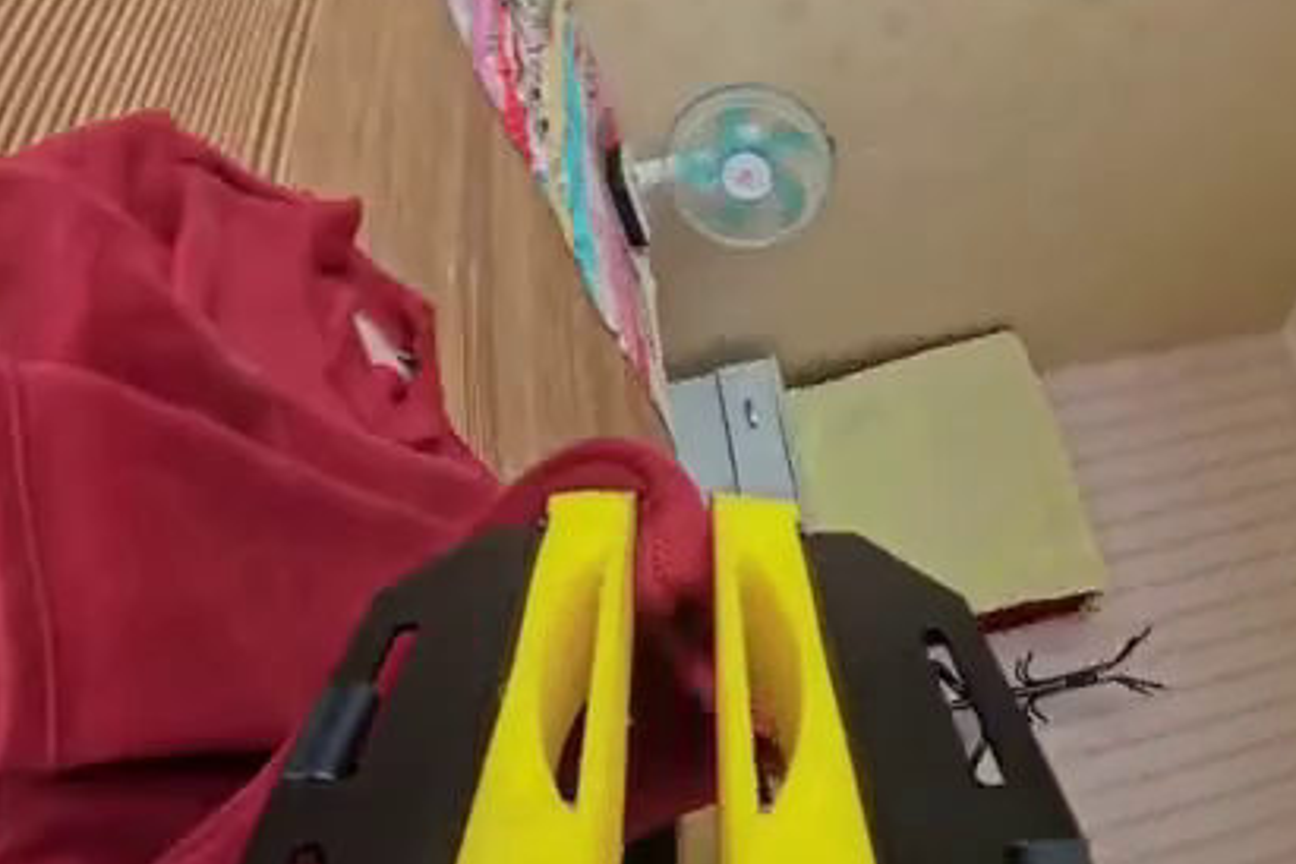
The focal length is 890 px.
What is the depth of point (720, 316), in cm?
308.8
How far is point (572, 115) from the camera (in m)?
1.756
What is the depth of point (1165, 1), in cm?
203.5
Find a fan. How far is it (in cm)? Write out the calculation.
Location: (742, 165)
Edges: (682, 111), (800, 230)
Size in the image = √((800 - 682)² + (230 - 111)²) = 168 px
Physical size ≈ 41.3 cm
Depth = focal length · physical size / size in the image = 890 · 41.3 / 168 = 218.8 cm
